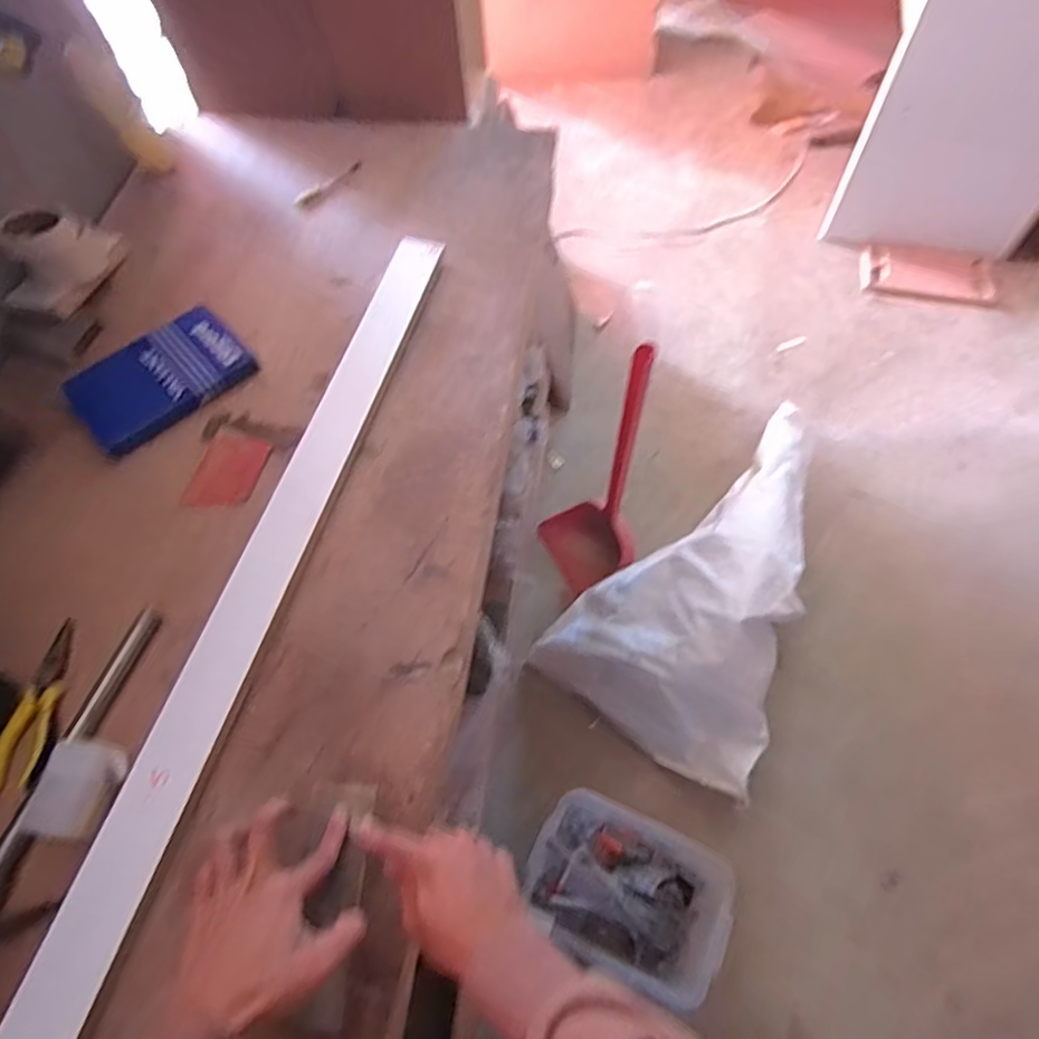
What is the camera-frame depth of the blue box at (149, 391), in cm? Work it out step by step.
Edge pixels: (82, 427), (232, 331)
True span across the line of sight ≈ 23.5 cm
Apparent span = √((232 − 82)² + (427 − 331)²) = 178 px
Focal length ≈ 650 px
Depth = focal length × true span / apparent span = 650 × 23.5 / 178 = 85.8 cm
